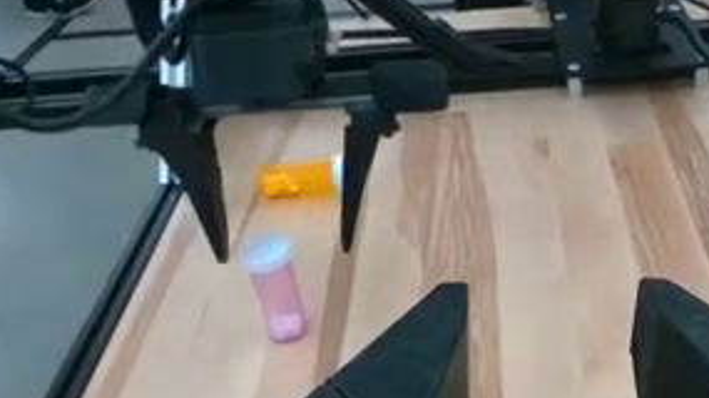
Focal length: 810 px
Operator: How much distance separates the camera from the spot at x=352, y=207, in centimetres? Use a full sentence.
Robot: Along the camera's viewing axis, the spot at x=352, y=207 is 44.8 cm out.
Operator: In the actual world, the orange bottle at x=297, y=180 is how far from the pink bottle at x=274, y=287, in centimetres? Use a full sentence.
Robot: The 3D distance between the orange bottle at x=297, y=180 and the pink bottle at x=274, y=287 comes to 15.7 cm.
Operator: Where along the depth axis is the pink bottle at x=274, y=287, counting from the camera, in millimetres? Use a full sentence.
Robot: The range from the camera to the pink bottle at x=274, y=287 is 458 mm.
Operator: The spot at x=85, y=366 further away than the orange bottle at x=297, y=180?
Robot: no
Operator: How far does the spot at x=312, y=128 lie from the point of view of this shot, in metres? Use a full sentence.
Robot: The spot at x=312, y=128 lies at roughly 0.684 m from the camera.
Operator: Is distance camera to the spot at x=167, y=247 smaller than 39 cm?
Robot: no
